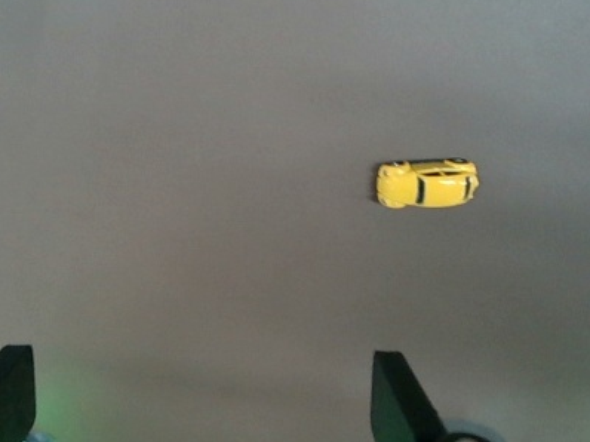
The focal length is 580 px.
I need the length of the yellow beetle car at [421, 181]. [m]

0.104m

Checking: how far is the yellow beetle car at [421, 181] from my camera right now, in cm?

58.6cm

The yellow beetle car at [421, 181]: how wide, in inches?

2.0in

